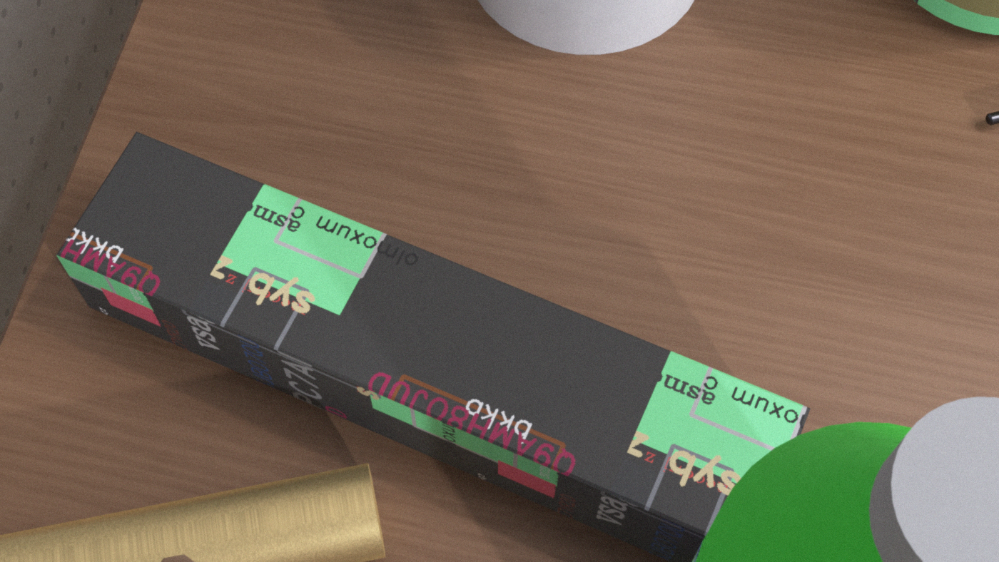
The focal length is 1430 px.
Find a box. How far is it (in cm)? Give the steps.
Pixel: (422, 349)
Edge pixels: (389, 438), (461, 265)
Apparent size = sqrt((461 - 389)**2 + (438 - 265)**2) = 187 px
Actual size ~ 5.6 cm
Depth = focal length * actual size / apparent size = 1430 * 5.6 / 187 = 42.8 cm
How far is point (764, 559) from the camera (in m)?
0.24
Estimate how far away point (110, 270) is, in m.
0.40
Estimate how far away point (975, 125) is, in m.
0.47
